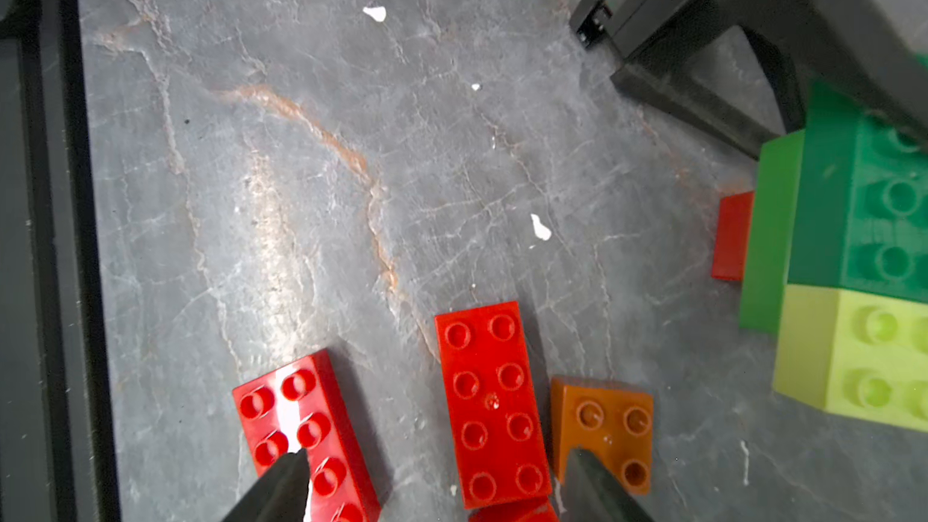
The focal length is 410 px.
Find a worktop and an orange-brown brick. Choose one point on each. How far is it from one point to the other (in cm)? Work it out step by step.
Worktop: at (308, 129), depth ~ 17.8 cm
Orange-brown brick: at (603, 424), depth ~ 14.3 cm
Gap in the image plane ~ 15.7 cm
Depth gap = 17.8 - 14.3 = 3.5 cm
Straight-line distance = sqrt(gap in the image plane**2 + depth gap**2) = sqrt(15.7**2 + 3.5**2) = 16.1 cm
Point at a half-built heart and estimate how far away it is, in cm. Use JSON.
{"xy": [872, 255], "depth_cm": 10.6}
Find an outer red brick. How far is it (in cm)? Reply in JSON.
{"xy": [272, 419], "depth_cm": 14.7}
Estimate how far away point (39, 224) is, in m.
0.175
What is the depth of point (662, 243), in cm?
16.9
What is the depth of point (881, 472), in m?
0.157
